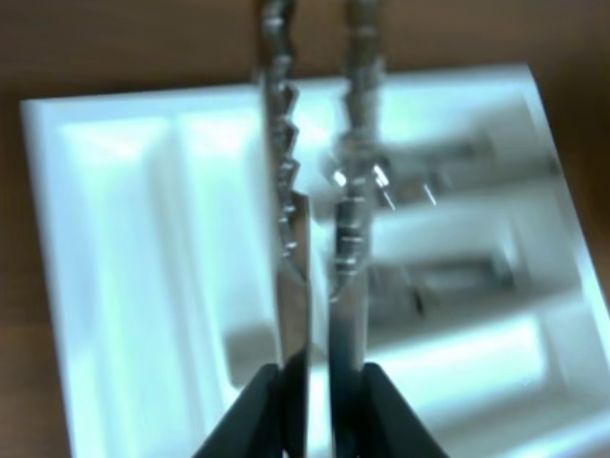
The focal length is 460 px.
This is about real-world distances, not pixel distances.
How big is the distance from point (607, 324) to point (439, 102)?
0.252m

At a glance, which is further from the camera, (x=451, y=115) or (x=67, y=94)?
(x=451, y=115)

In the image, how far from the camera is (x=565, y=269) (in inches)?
16.41

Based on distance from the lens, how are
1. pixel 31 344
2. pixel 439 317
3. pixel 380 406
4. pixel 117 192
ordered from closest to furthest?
pixel 380 406
pixel 31 344
pixel 117 192
pixel 439 317

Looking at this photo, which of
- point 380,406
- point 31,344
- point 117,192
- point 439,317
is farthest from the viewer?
point 439,317

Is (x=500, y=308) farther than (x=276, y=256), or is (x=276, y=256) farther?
(x=500, y=308)

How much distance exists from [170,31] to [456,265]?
1.090ft

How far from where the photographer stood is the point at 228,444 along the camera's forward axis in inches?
2.48

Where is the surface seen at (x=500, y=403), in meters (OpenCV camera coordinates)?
(0.176, 0.157, 0.405)

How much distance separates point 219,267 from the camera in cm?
36.9

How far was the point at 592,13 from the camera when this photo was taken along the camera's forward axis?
1.845 feet

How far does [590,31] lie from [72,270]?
63.1cm

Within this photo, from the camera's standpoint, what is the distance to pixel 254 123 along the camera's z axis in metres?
0.360

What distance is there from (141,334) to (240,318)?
73 mm

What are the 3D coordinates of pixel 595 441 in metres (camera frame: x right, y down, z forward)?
(0.278, 0.204, 0.425)

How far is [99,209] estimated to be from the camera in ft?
1.165

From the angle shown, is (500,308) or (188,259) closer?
(188,259)

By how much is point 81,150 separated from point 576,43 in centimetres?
56.4

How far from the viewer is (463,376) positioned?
1.313 feet

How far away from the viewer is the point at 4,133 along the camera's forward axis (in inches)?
13.83

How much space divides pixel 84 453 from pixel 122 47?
0.308m

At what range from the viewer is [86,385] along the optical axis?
285mm

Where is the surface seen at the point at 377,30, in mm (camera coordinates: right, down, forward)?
(75, -204, 465)
